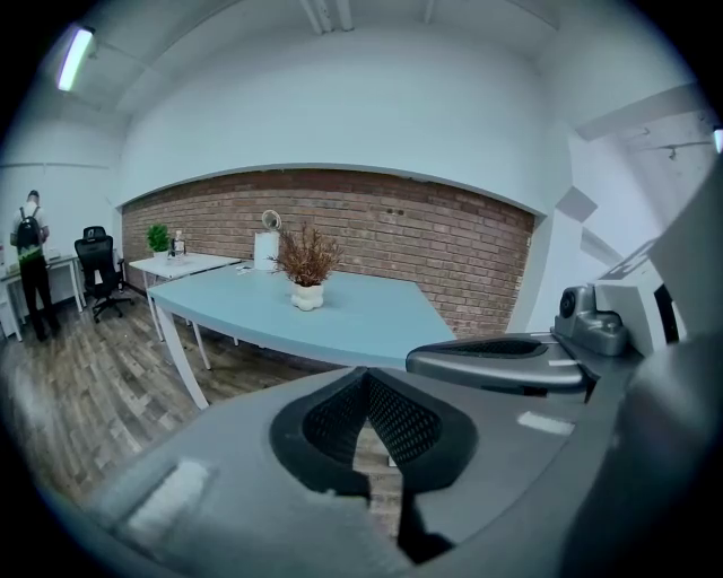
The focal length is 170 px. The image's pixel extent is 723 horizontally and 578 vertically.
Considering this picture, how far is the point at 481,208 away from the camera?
0.939m

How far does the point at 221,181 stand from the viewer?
3.284 ft

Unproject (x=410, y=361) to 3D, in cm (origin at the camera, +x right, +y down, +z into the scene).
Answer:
(3.2, 5.1, 10.7)

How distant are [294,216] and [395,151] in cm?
74.5

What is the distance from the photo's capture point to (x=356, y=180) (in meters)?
0.965

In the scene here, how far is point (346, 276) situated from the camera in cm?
100.0

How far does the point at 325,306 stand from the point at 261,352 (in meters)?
1.063

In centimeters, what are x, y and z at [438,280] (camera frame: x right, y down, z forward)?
(50.9, -4.1, 108.5)

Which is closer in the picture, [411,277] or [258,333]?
[258,333]

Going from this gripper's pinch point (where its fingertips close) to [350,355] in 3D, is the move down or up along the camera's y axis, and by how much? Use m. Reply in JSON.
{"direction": "down", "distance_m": 0.098}

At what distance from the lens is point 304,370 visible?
1.148 metres

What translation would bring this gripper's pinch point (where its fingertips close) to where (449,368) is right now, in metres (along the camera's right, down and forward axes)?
(0.040, -0.008, -0.026)

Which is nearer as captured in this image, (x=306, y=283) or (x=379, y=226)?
(x=306, y=283)

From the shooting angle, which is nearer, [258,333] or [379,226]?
[258,333]

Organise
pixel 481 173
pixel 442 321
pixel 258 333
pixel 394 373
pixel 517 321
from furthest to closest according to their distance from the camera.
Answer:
pixel 517 321
pixel 481 173
pixel 442 321
pixel 258 333
pixel 394 373

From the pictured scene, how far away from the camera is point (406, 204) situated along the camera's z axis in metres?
0.983

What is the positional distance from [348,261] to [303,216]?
42.8 cm

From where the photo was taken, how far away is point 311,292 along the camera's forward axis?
0.502 m

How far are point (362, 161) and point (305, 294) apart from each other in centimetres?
80.6

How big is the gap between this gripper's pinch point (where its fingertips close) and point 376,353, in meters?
0.269

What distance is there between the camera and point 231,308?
0.443m

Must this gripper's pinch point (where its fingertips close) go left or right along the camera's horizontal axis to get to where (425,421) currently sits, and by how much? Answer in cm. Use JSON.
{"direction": "right", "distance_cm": 1.8}

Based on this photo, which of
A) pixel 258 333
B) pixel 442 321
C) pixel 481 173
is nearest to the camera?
pixel 258 333

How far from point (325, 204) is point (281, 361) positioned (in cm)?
118.4

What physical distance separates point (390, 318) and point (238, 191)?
140.0 centimetres

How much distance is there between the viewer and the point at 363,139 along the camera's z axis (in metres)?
0.786

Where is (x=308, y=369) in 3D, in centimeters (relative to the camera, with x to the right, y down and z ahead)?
(-40.0, 62.0, 116.4)
